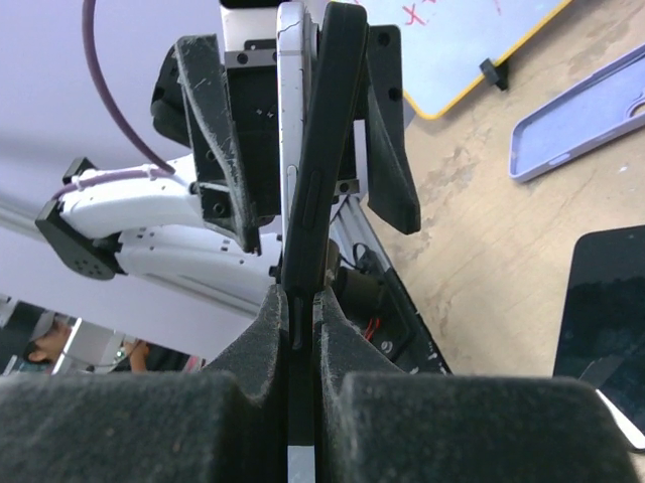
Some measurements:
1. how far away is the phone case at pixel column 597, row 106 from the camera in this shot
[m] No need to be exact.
The distance from the camera to the phone case at pixel column 597, row 106 is 0.39 meters.
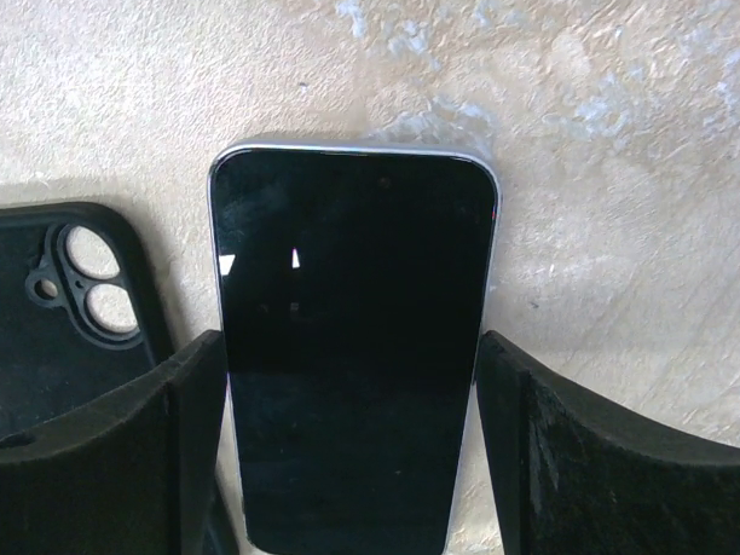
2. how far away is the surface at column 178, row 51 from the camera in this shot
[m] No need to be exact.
The distance from the camera to the surface at column 178, row 51 is 0.12 meters.
